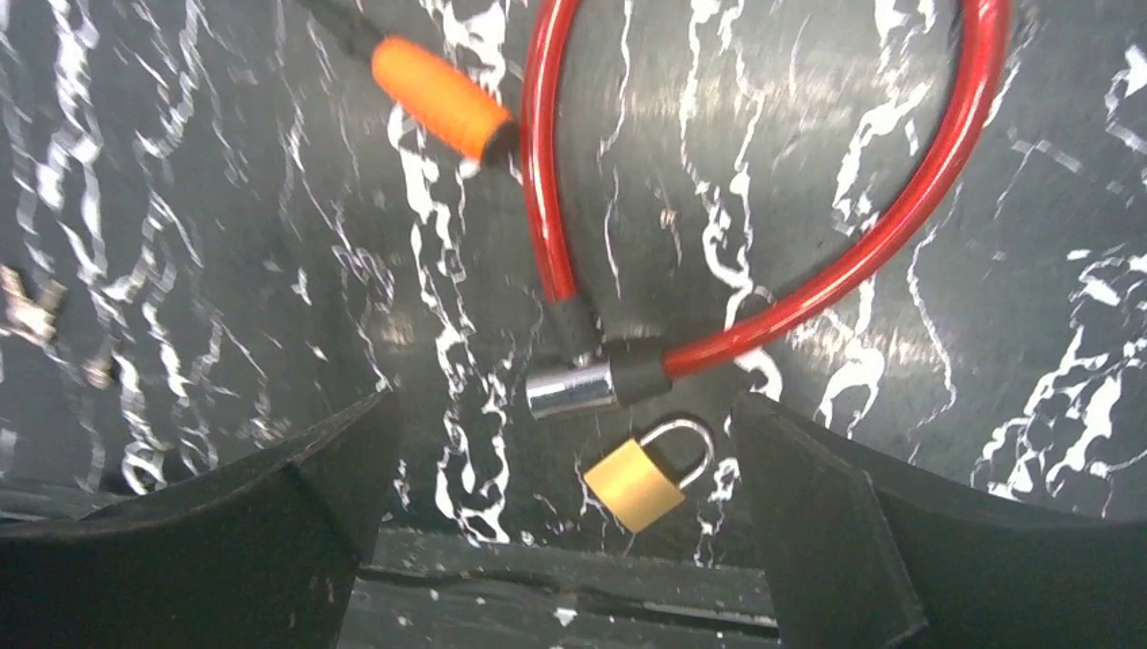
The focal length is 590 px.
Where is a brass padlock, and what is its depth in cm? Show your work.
Pixel: (639, 494)
Opposite edges: (606, 507), (708, 431)
Span in pixels = √((708 - 606)² + (507 - 431)²) = 127 px
Actual span ≈ 5.8 cm
Depth = focal length · actual span / span in pixels = 590 · 5.8 / 127 = 26.9 cm
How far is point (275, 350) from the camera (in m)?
0.306
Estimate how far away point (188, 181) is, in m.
0.295
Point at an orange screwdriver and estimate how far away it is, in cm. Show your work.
Pixel: (436, 93)
Opposite edges: (390, 95), (427, 50)
Span in pixels = √((427 - 390)² + (95 - 50)²) = 58 px
Actual span ≈ 2.3 cm
Depth = focal length · actual span / span in pixels = 590 · 2.3 / 58 = 23.4 cm
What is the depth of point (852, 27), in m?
0.214
